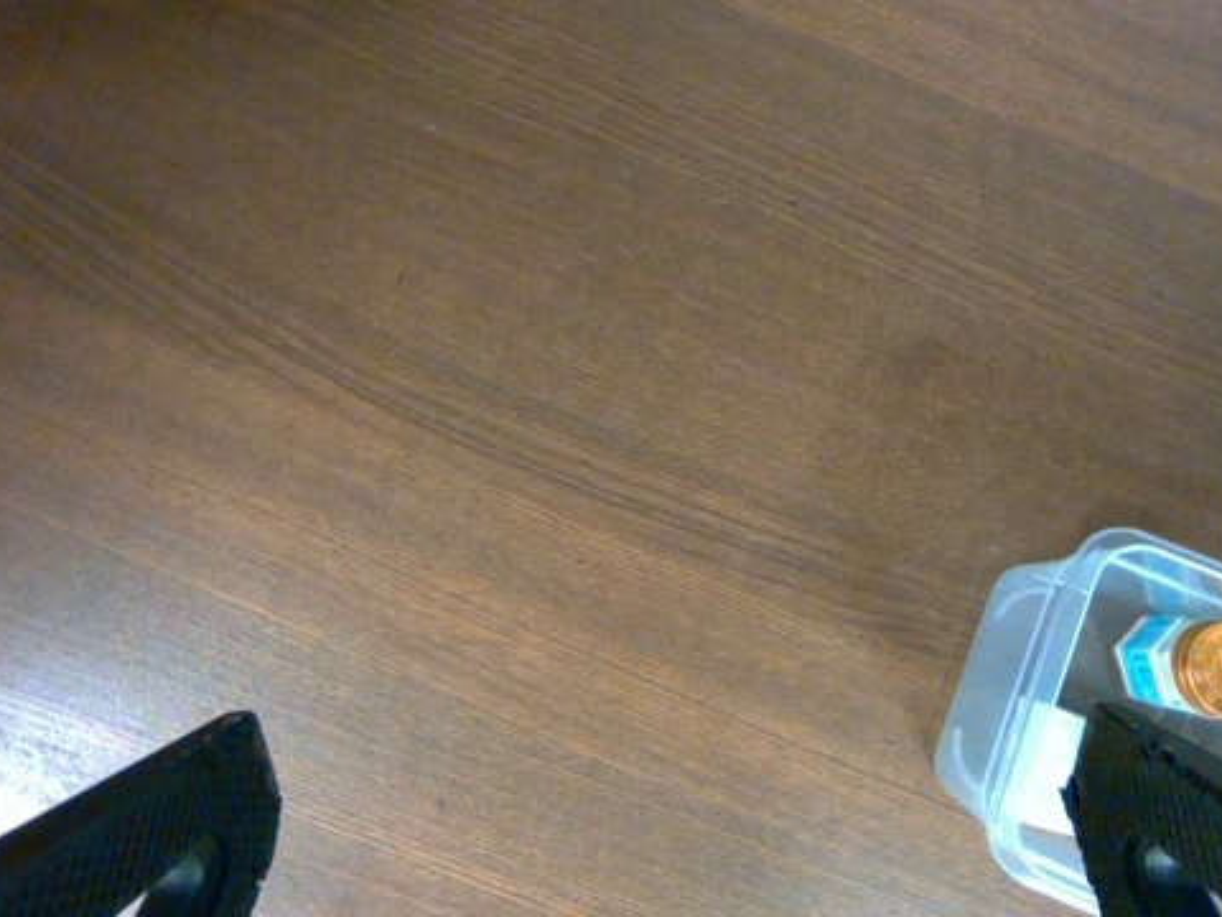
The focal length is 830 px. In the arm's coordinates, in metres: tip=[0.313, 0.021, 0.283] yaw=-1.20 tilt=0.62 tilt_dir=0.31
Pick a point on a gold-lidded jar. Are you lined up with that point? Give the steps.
Gold-lidded jar: pixel (1220, 658)
Spot straight below the gripper: (650, 634)
Offset right in the picture ≈ 0.236 m
Offset up in the picture ≈ -0.007 m
Picture right, in the arm's axes = (cos(yaw), sin(yaw)) = (cos(-1.20), sin(-1.20)) = (0.362, -0.932)
Picture up, in the arm's axes = (-sin(yaw), cos(yaw)) = (0.932, 0.362)
Move = offset right × picture right + offset up × picture up = 0.236 × (0.362, -0.932) + (-0.007) × (0.932, 0.362) = (0.079, -0.222) m
Goal = tip + move = (0.313, 0.021) + (0.079, -0.222) = (0.392, -0.201) m
Length of the move = √(0.079² + (-0.222)²) = 0.236 m
Lined up (within 0.02 m)? 0.236 ≥ 0.02, so no
